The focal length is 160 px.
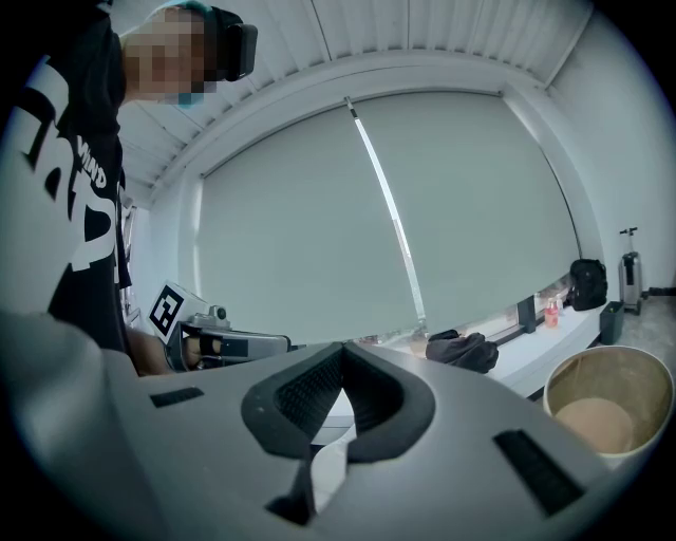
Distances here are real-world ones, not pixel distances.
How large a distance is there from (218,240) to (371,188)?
129.2 cm

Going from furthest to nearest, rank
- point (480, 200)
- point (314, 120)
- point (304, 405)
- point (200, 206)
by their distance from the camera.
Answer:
point (200, 206), point (314, 120), point (480, 200), point (304, 405)

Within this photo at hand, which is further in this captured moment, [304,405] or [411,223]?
[411,223]

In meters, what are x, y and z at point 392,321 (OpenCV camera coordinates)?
(0.278, 0.315, 0.854)

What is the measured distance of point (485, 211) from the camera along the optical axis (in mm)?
771

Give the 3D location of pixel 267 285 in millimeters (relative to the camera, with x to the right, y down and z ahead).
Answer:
(-515, 134, 1023)

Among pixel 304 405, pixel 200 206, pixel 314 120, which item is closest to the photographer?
pixel 304 405

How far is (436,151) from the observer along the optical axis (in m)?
0.840

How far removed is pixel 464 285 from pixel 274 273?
1179 mm

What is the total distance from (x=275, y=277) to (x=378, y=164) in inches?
39.53

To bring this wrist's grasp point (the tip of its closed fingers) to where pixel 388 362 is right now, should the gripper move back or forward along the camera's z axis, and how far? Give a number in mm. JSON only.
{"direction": "back", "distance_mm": 32}

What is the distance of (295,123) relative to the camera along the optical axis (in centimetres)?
105.9

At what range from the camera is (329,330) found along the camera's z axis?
0.921m

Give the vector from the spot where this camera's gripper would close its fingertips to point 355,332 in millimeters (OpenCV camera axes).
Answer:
(78, 334, 784)

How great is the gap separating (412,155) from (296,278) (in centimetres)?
110.0

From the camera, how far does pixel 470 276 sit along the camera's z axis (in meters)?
0.775

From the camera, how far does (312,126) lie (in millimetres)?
1024

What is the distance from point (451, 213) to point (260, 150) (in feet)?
5.094

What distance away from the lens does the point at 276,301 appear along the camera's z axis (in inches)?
39.61

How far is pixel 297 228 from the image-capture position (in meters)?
0.997

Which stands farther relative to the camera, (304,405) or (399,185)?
(399,185)

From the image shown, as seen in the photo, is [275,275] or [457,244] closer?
[457,244]

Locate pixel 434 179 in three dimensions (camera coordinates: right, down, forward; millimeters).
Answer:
(568, -542, 841)

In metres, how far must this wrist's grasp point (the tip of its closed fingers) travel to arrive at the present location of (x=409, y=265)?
0.836

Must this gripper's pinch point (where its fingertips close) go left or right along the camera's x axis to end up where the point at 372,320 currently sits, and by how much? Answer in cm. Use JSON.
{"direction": "right", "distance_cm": 17.3}

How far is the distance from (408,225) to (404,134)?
68.9cm

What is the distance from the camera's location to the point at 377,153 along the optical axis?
91.6 cm
